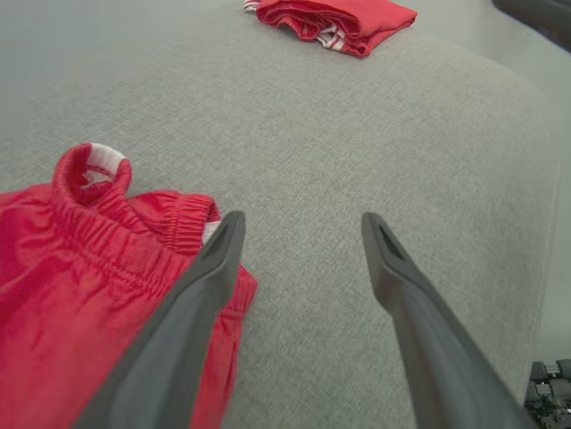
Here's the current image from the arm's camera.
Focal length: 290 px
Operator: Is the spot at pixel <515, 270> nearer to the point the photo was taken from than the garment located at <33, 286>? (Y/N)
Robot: N
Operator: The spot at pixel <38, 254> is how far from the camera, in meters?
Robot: ~0.118 meters
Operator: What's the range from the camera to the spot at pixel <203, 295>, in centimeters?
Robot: ~7.2 centimeters
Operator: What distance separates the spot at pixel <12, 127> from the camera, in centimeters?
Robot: ~21.5 centimeters
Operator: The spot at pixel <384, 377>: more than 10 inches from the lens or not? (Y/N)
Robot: N
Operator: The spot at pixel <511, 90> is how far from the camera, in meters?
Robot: ~0.320 meters
